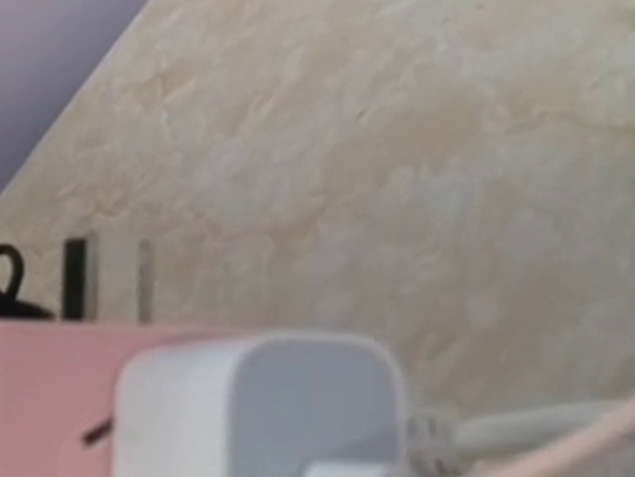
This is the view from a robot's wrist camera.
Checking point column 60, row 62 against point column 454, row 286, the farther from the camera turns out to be point column 60, row 62.
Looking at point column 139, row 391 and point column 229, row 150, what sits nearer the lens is point column 139, row 391.
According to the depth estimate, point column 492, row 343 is 0.351 metres from the camera.
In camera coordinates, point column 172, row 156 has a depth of 0.547 metres.
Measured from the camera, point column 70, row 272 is 0.180 metres away.
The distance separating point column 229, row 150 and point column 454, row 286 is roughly 0.181 metres.
